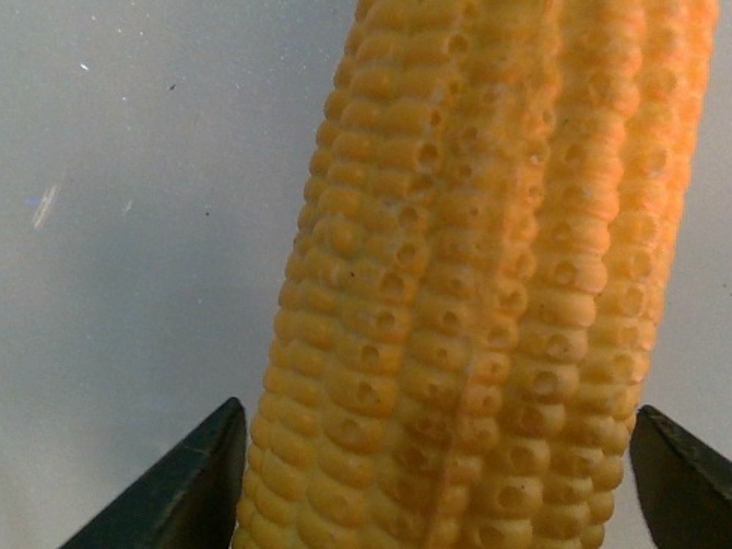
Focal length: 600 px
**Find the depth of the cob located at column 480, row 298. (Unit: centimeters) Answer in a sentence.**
The cob located at column 480, row 298 is at a depth of 6.6 centimeters.

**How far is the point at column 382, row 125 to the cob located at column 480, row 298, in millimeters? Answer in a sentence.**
The segment joining the point at column 382, row 125 and the cob located at column 480, row 298 has a length of 23 millimeters.

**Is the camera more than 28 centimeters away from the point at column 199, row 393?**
no

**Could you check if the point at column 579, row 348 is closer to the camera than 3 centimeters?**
no

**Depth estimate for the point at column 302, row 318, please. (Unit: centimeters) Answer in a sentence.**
The point at column 302, row 318 lies at roughly 7.6 centimeters from the camera.

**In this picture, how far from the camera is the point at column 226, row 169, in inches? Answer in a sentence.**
The point at column 226, row 169 appears at a camera distance of 4.7 inches.

